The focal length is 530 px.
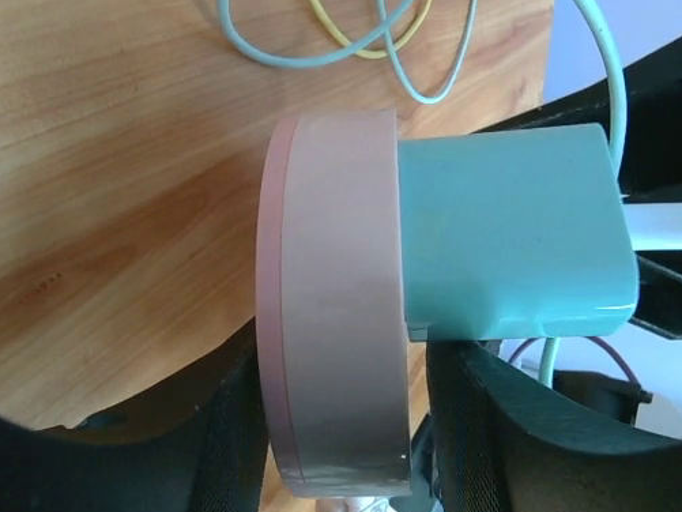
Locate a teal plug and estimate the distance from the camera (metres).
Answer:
(511,236), 0.103 metres

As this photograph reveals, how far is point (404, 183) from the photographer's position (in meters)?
0.11

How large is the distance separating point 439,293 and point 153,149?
8.1cm

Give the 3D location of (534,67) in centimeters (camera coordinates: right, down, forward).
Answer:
(18.2, -17.8, 49.3)

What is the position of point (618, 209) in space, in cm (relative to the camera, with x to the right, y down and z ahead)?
(5.1, -0.9, 9.6)

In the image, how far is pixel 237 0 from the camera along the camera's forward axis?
0.15 metres

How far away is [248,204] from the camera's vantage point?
0.563ft

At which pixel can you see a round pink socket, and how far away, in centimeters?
[335, 305], 10.0 centimeters

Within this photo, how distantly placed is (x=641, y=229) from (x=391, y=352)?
56 mm

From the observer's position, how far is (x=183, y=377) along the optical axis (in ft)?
0.32

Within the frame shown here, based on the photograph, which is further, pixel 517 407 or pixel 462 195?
pixel 462 195

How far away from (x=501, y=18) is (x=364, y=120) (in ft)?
1.01

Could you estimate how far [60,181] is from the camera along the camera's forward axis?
0.12 m

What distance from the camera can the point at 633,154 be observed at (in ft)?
0.49

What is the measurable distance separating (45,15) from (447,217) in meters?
0.09

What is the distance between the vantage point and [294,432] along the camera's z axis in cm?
10.6

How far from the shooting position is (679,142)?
147 mm

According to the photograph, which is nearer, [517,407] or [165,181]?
[517,407]

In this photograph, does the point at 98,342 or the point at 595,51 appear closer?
the point at 98,342
